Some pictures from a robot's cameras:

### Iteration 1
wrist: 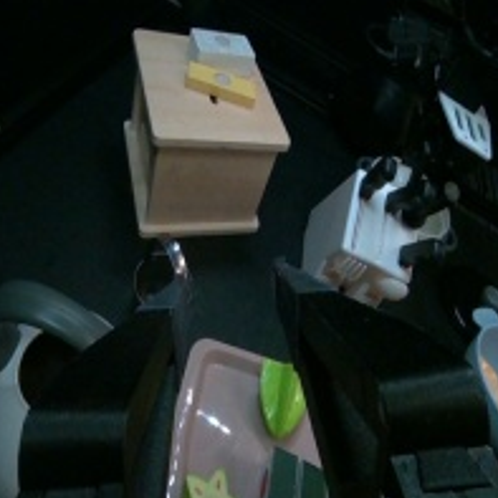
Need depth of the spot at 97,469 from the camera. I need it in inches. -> 2.7 inches
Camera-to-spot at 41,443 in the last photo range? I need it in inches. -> 2.7 inches

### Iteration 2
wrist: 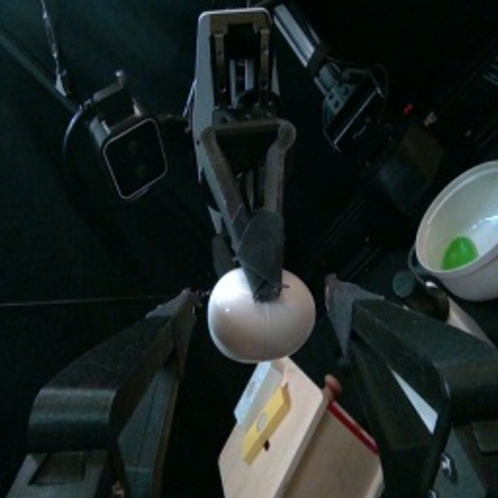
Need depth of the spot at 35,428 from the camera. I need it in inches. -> 2.7 inches
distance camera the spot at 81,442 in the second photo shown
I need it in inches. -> 2.7 inches
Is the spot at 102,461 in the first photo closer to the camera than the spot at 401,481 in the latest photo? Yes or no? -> Yes
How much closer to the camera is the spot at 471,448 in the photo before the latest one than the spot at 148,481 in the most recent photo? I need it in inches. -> 0.9 inches
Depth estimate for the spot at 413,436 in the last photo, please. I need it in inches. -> 4.0 inches
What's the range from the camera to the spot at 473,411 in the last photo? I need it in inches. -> 2.8 inches
